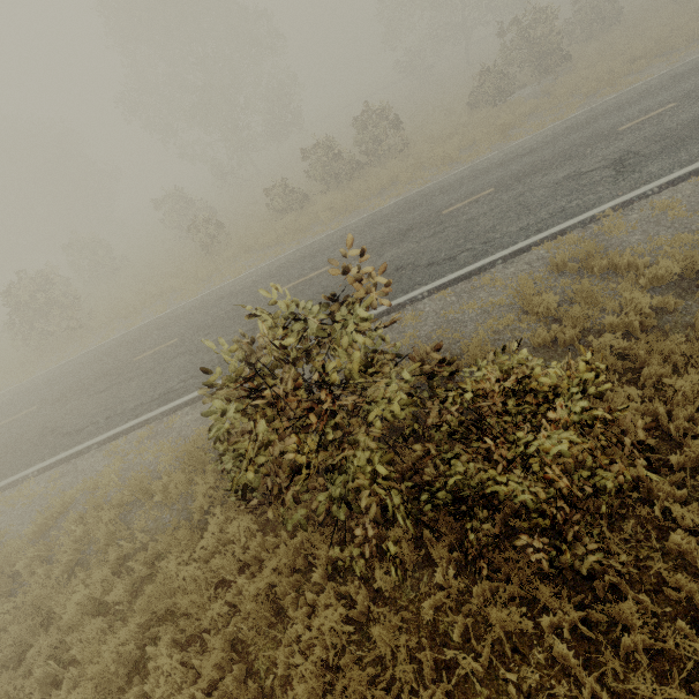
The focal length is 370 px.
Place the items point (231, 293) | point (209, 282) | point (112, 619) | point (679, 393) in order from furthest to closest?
point (209, 282) > point (231, 293) > point (112, 619) > point (679, 393)

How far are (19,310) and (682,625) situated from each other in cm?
2502

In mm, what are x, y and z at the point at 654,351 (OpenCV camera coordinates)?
(4509, 25, 5508)

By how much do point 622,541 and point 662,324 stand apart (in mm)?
3830

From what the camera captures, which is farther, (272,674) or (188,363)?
(188,363)

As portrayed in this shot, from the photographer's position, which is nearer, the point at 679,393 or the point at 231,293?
the point at 679,393

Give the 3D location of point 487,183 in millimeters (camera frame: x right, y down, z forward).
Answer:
(4601, -5540, 12469)

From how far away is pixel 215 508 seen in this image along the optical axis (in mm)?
6678

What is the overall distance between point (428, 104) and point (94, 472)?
1270 inches

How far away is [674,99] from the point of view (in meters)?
11.7

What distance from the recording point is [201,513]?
6841 millimetres

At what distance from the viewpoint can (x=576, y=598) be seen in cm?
392

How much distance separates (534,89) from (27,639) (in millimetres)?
29658

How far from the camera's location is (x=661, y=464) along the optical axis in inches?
187

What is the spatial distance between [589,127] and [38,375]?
23883 millimetres

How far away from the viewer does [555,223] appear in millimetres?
9256

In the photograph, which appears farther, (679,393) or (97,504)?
(97,504)

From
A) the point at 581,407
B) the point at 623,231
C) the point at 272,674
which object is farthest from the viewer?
the point at 623,231

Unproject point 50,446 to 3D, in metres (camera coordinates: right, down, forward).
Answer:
(-8.77, 2.85, 10.68)

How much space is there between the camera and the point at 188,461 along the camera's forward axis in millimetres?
7303

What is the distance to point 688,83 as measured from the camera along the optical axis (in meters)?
12.3

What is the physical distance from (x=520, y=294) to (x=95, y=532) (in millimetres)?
9537

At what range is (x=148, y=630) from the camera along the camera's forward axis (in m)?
5.71
